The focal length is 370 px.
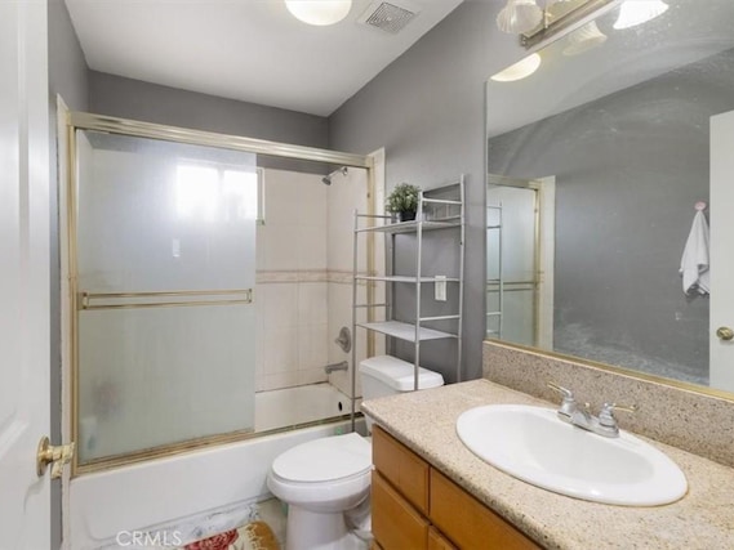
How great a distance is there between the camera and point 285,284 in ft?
9.48

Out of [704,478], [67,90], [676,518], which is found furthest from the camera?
[67,90]

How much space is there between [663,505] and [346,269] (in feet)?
7.07

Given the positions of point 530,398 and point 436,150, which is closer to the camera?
point 530,398

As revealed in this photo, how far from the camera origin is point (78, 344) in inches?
65.8

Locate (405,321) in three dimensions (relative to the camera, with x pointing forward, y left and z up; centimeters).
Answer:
(202, -21, -26)

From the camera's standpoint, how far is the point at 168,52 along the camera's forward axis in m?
2.01

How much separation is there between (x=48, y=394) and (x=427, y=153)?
168 centimetres

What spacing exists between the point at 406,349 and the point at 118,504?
1527mm

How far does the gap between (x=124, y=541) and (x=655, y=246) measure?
7.71ft

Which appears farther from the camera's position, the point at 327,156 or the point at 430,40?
the point at 327,156

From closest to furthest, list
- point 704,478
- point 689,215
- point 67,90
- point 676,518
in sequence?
point 676,518
point 704,478
point 689,215
point 67,90

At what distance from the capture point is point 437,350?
5.77ft

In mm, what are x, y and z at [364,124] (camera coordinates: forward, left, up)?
(2403, 18, 988)

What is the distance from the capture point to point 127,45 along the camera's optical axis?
6.38ft

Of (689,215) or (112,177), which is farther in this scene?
(112,177)

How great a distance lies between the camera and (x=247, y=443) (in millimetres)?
1923

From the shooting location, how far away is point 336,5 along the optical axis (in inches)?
55.4

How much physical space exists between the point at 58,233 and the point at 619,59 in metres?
2.14

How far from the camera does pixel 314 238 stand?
2991mm

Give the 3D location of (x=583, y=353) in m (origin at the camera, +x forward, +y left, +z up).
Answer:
(1.15, -0.67, -0.24)

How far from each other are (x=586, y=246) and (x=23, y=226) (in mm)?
1371

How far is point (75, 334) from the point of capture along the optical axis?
5.44 ft
